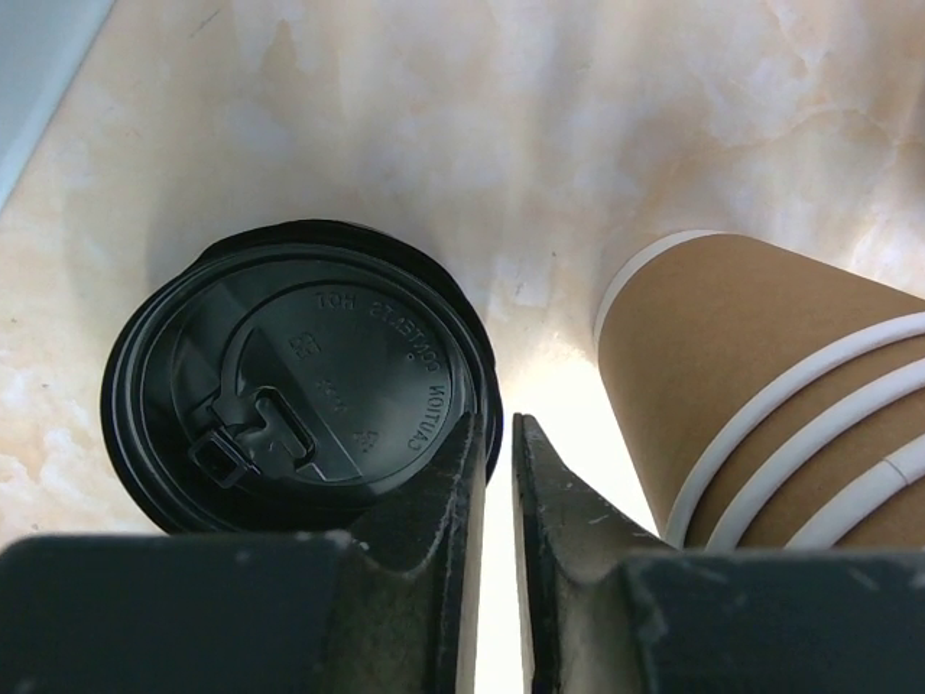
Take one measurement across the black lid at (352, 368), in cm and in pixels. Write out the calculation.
Physical size ≈ 9.1 cm
Edges: (102, 409), (488, 346)
Size in the image = √((488 − 102)² + (409 − 346)²) = 391 px
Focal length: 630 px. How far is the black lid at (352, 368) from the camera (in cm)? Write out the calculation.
Depth = focal length × physical size / size in the image = 630 × 9.1 / 391 = 14.7 cm
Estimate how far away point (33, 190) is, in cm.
15.4
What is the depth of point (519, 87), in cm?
16.1
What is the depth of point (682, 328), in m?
0.145
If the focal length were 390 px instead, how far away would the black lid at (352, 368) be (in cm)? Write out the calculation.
Depth = focal length × physical size / size in the image = 390 × 9.1 / 391 = 9.1 cm
